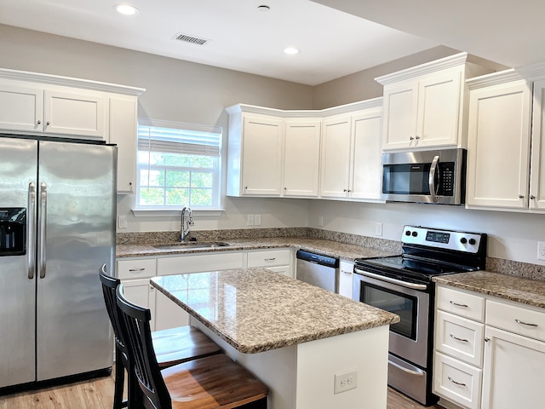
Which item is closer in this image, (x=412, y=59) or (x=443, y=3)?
(x=443, y=3)

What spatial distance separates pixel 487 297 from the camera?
244 cm

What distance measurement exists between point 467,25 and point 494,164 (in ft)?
3.67

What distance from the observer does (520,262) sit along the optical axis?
2.84 metres

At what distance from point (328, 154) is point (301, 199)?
0.89 meters

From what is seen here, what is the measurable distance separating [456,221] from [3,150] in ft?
10.9

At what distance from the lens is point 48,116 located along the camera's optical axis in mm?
3131

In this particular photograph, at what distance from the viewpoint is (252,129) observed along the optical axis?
4137mm

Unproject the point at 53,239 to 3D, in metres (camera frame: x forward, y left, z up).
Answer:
(2.85, 1.54, -0.24)

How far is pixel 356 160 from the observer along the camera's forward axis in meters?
3.81

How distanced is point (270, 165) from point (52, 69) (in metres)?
2.14

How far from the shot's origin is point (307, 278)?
3.91m

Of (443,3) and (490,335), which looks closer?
(443,3)

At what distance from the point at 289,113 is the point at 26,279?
9.18 ft

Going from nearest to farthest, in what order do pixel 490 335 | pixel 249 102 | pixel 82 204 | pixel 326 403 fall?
pixel 326 403
pixel 490 335
pixel 82 204
pixel 249 102

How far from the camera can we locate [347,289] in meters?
3.45

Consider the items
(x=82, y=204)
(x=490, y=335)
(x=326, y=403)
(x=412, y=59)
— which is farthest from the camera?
(x=412, y=59)

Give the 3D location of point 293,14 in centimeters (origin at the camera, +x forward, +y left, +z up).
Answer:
(292, -15, 136)

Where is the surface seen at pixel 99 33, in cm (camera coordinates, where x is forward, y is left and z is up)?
(339, 145, 143)

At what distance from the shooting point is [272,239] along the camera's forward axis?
4.43m

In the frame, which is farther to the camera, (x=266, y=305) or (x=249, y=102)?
(x=249, y=102)

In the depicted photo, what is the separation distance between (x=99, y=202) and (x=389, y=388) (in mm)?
2552

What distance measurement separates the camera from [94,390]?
114 inches
